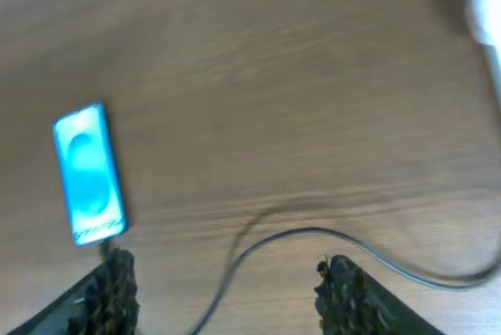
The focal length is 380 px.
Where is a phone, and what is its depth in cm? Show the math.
Pixel: (96, 213)
Edges: (76, 111), (101, 238)
Size in pixels = √((101 - 76)² + (238 - 111)²) = 129 px
Real size ≈ 15.4 cm
Depth = focal length · real size / size in pixels = 380 · 15.4 / 129 = 45.4 cm
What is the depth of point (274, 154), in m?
0.39
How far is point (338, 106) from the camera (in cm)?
37.1
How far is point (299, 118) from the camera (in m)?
0.38
